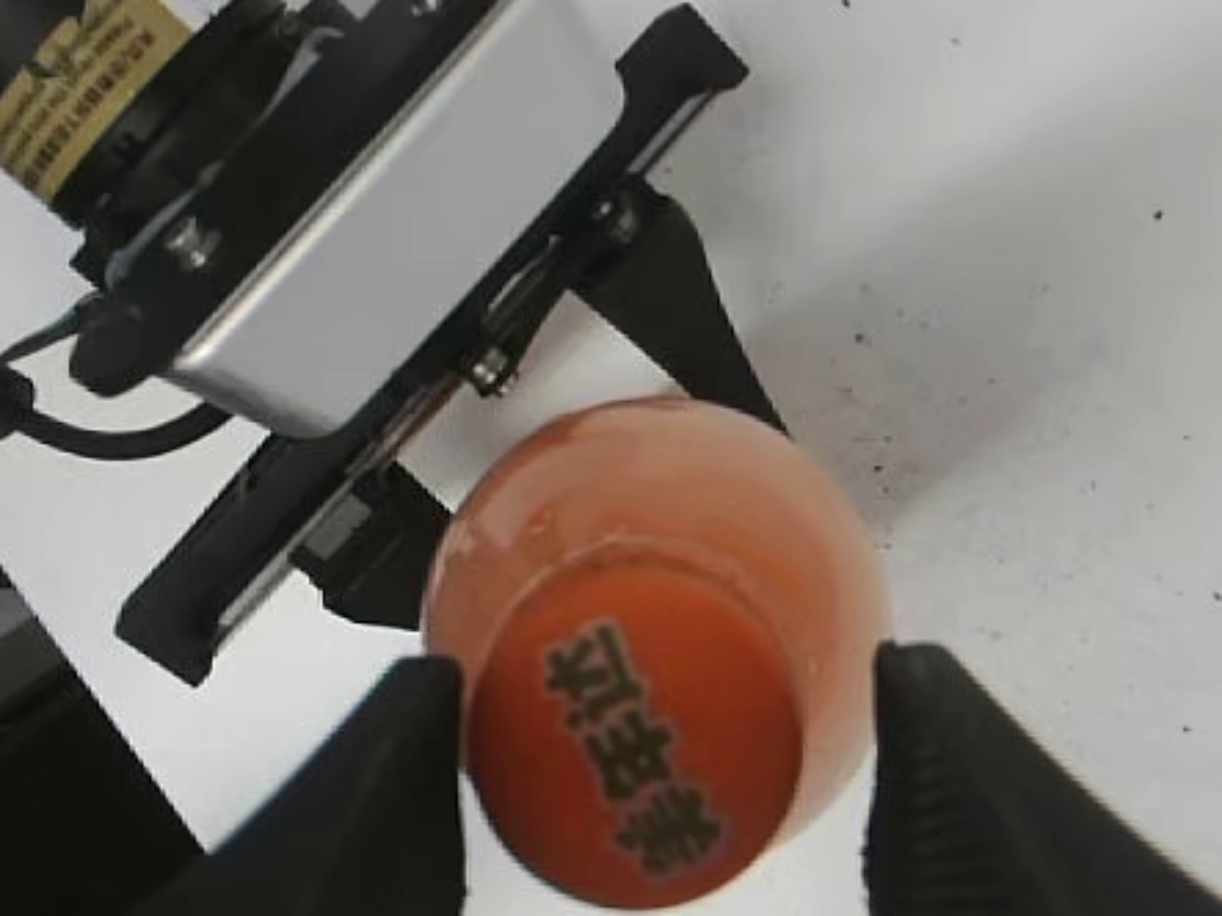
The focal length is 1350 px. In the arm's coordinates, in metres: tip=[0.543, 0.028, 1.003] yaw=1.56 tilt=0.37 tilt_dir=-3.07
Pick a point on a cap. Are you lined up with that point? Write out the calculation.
Cap: at (635, 740)
Where the gripper would land: (668, 758)
Error right in the picture ≈ -0.003 m
Error up in the picture ≈ 0.003 m
Picture right, in the arm's axes = (cos(yaw), sin(yaw)) = (cos(1.56), sin(1.56)) = (0.011, 1.000)
Picture up, in the arm's axes = (-sin(yaw), cos(yaw)) = (-1.000, 0.011)
Move = error right × picture right + error up × picture up = -0.003 × (0.011, 1.000) + 0.003 × (-1.000, 0.011) = (-0.003, -0.003) m
Target = tip + move = (0.543, 0.028) + (-0.003, -0.003) = (0.540, 0.025) m
Length of the move = √((-0.003)² + (-0.003)²) = 0.004 m
Lined up (within 0.02 m)? 0.004 < 0.02, so yes
